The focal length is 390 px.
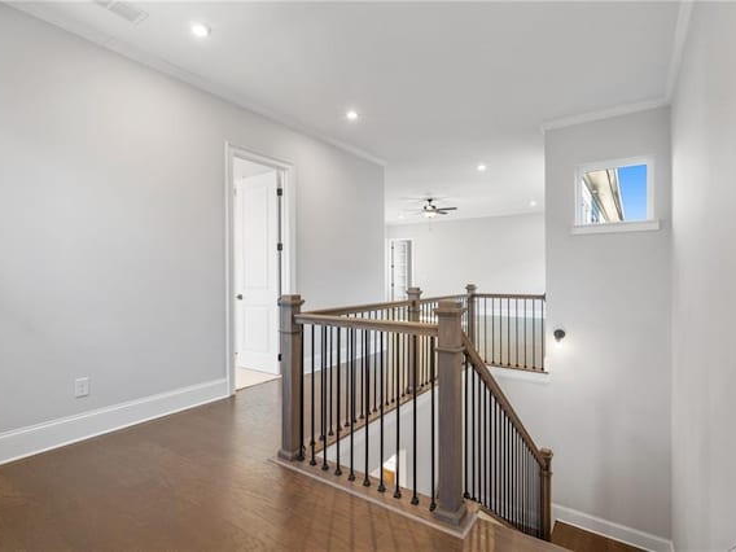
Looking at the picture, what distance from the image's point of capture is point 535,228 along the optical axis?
10.7 metres

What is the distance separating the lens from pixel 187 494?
6.85 ft

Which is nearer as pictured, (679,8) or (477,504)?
(477,504)

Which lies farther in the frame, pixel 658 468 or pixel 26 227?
pixel 658 468

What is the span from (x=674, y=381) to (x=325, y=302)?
3675 mm

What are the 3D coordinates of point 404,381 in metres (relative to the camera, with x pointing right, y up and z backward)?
(0.37, -1.08, -3.96)

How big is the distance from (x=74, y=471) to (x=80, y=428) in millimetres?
464

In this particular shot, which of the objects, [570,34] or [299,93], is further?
[299,93]

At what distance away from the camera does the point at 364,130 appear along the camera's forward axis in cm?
468

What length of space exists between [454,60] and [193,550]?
3.65m

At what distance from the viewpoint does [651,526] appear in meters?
4.30

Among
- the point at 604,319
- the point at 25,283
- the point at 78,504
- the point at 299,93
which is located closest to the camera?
the point at 78,504

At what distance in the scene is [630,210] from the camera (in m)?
4.36

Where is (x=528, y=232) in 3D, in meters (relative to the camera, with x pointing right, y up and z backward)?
(4.40, 1.20, -10.79)

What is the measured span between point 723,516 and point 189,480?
106 inches

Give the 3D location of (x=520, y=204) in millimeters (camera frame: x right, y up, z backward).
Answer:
(3843, 1828, -9900)

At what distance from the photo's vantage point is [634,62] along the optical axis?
3332 millimetres

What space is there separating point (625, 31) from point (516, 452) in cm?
346

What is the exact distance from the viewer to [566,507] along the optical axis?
4.76 metres

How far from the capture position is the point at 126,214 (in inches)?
114

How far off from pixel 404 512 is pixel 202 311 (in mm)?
2396

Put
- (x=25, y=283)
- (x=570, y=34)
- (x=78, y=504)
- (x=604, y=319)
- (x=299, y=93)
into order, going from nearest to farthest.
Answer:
(x=78, y=504), (x=25, y=283), (x=570, y=34), (x=299, y=93), (x=604, y=319)

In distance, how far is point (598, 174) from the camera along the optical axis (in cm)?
469
